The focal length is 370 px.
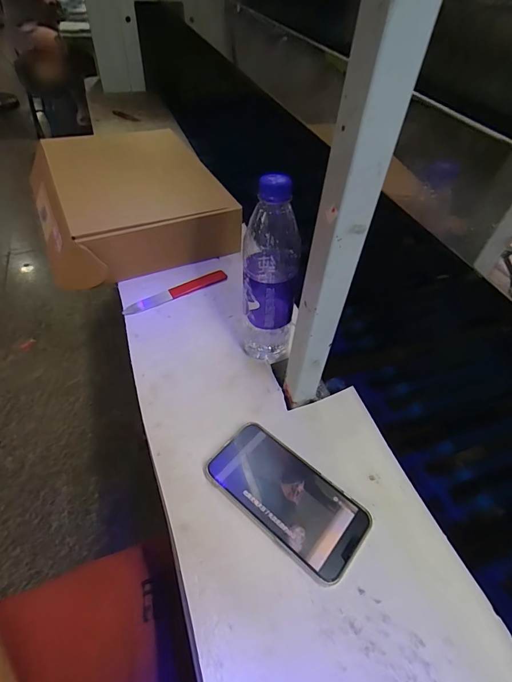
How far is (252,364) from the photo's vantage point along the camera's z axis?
0.492 metres

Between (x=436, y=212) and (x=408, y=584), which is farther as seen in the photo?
(x=436, y=212)

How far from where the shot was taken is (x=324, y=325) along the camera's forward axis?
356 mm

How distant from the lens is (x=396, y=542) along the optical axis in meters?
0.361

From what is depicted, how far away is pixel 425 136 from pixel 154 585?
602mm

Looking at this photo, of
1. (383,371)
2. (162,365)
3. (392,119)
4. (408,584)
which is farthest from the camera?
(383,371)

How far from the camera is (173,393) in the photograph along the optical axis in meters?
0.458

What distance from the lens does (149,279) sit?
1.971ft

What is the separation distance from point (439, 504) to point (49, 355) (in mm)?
1381

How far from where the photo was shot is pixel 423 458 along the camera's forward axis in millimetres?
503

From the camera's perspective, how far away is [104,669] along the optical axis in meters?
0.381

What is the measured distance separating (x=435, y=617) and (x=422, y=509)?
91 millimetres

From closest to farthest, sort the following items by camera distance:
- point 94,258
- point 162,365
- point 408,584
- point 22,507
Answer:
point 408,584, point 162,365, point 94,258, point 22,507

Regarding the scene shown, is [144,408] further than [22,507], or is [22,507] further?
[22,507]

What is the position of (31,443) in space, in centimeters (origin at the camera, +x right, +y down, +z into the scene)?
(-69.9, 32.0, 116.4)

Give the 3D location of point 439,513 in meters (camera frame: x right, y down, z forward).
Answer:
(0.223, 0.209, 0.452)

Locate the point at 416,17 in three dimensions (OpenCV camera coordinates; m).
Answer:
(0.081, -0.163, 0.188)

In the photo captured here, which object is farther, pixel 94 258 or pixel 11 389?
pixel 11 389

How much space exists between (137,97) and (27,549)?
4.528ft

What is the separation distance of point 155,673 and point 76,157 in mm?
882

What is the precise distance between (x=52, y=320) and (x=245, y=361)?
131.6cm

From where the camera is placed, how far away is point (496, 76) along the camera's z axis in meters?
0.406

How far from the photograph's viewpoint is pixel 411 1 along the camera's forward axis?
0.600ft
